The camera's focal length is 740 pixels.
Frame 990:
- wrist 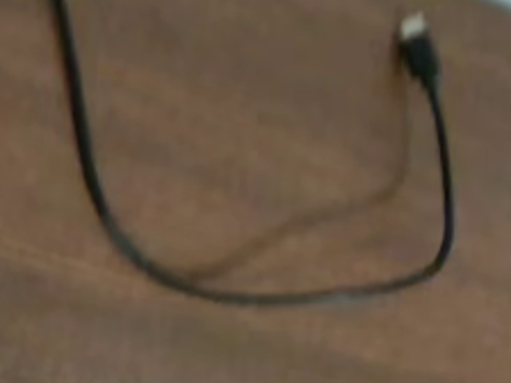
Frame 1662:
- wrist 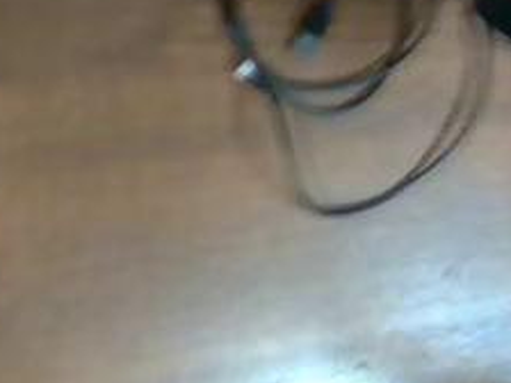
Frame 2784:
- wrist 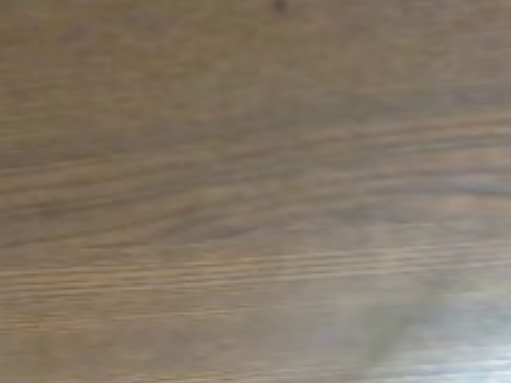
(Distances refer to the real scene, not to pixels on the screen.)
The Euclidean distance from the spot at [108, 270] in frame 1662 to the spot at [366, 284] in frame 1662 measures 16 cm.
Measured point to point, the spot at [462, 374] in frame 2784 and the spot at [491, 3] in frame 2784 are 15 cm apart.
